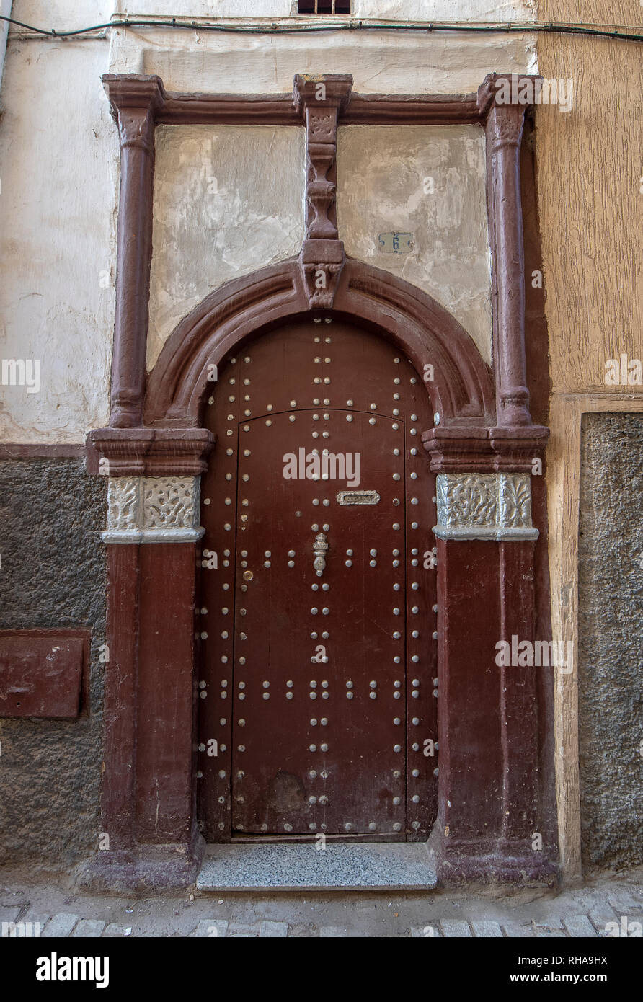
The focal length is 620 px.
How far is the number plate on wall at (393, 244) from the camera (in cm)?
304.9
